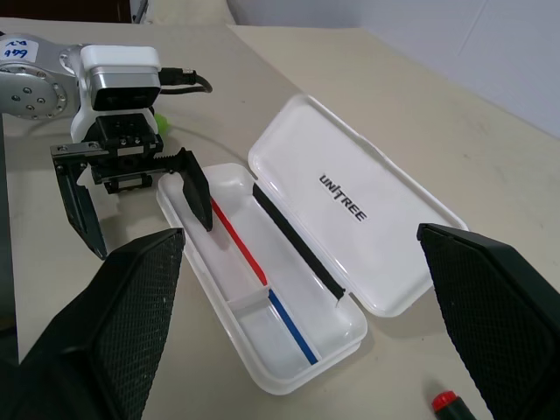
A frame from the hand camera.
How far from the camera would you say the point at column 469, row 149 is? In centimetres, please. 48.7 cm.
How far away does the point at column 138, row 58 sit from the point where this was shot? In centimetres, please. 22.6 cm.
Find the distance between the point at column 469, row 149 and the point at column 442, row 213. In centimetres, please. 32.3 cm.
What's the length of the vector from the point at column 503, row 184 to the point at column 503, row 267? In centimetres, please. 44.8 cm.
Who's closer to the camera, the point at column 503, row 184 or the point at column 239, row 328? The point at column 239, row 328.
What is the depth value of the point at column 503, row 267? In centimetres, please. 6.8 cm.
